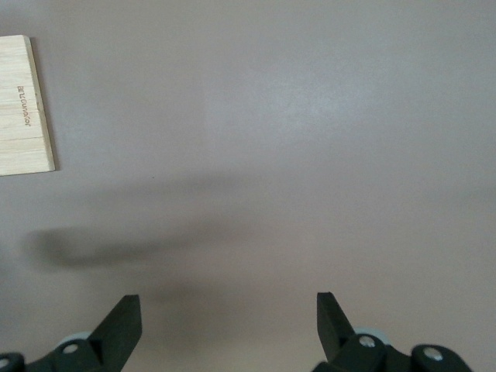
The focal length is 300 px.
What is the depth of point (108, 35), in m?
0.522
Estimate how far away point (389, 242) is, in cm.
58.3
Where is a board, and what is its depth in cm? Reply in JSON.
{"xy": [25, 139], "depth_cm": 53.2}
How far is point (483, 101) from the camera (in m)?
0.532
